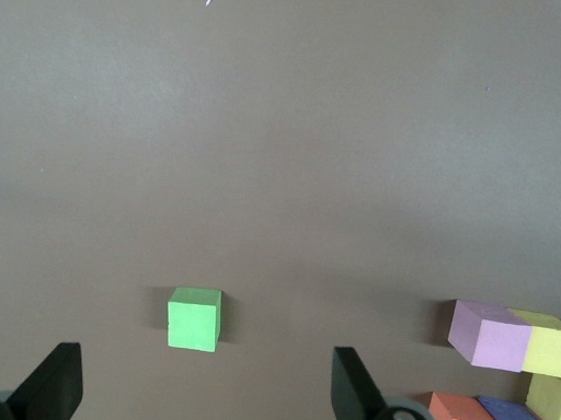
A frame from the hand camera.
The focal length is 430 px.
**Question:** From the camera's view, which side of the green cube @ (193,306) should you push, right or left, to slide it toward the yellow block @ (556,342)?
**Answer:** left

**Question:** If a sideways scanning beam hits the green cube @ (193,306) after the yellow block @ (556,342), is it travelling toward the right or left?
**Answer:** left

